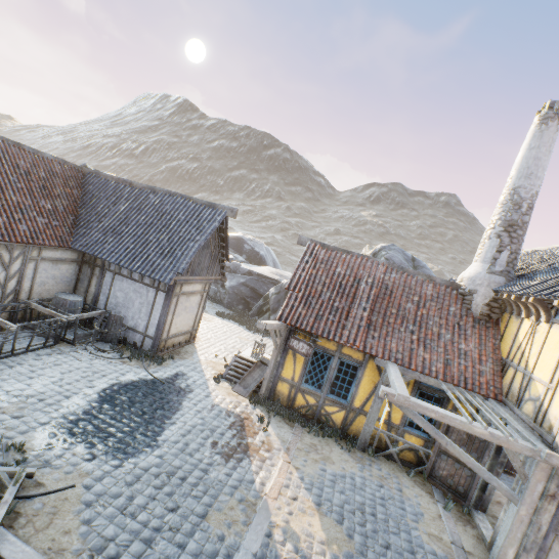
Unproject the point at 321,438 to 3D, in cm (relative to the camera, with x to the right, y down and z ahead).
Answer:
(127, 487, 1010)

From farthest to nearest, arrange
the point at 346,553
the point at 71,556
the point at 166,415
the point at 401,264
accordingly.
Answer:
the point at 401,264
the point at 166,415
the point at 346,553
the point at 71,556

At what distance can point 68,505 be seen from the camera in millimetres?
5299

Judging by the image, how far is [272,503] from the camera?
6.87 m

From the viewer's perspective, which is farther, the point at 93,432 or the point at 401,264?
the point at 401,264

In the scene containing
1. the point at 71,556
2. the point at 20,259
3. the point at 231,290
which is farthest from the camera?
the point at 231,290

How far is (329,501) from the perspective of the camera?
24.7 ft

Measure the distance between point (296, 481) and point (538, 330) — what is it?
7157 mm

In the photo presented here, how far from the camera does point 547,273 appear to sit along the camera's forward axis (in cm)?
976

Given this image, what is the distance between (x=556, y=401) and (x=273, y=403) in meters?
7.26

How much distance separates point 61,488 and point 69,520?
633mm

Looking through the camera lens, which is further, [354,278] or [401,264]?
[401,264]

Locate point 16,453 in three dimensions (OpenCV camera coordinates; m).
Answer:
(-4.95, 3.27, 5.93)

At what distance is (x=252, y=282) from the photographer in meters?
24.4

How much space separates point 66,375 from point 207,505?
18.2 feet

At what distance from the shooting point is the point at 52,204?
38.3ft

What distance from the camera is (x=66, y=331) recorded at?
10.6 m

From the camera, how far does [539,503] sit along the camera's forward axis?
6.74 m

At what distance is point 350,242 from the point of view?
77436 millimetres

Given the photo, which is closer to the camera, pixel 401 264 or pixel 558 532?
pixel 558 532

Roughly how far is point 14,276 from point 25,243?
1.16 m

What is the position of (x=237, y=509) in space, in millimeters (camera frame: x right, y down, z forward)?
(-848, 4515, 6411)

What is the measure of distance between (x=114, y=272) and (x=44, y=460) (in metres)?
7.43
